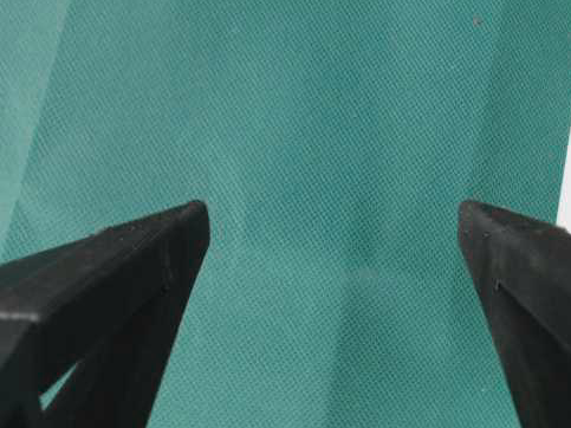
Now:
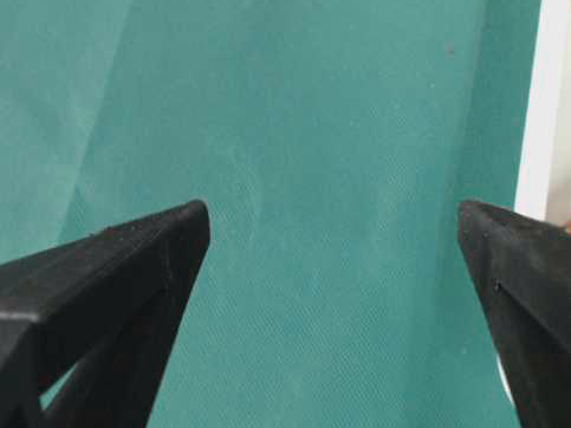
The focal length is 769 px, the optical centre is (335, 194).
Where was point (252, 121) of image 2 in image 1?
[233, 114]
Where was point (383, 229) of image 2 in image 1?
[391, 246]
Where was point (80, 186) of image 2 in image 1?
[23, 200]
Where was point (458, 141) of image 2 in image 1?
[482, 134]
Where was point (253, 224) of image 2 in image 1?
[235, 242]
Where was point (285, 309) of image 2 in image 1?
[273, 345]
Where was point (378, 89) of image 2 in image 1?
[388, 70]
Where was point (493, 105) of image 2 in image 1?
[526, 89]
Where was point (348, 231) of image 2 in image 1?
[349, 248]
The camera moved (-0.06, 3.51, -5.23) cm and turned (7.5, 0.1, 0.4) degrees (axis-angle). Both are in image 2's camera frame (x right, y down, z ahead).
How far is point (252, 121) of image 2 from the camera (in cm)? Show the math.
Same point in image 1: (233, 114)
Lens distortion: small
With the camera's turn undone = (233, 114) rotated by (-7.5, -0.1, -0.4) degrees = (232, 216)
Shift in y = 216 − 121 = 95 px
Pixels from centre = 216 − 194 = 22 px
Depth = (focal length × move down − pixels from centre × move ahead) ÷ shift = (769 × 3.51 − 22 × (-5.23)) ÷ 95 = (2699.19 − (-115.06)) ÷ 95 = 2814.25 ÷ 95 = 29.6 cm
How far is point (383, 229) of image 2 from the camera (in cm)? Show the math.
Same point in image 1: (391, 246)
Lens distortion: small
With the camera's turn undone = (391, 246) rotated by (-7.5, -0.1, -0.4) degrees = (391, 348)
Shift in y = 348 − 229 = 119 px
Pixels from centre = 348 − 194 = 154 px
Depth = (focal length × move down − pixels from centre × move ahead) ÷ shift = (769 × 3.51 − 154 × (-5.23)) ÷ 119 = (2699.19 − (-805.42)) ÷ 119 = 3504.61 ÷ 119 = 29.5 cm
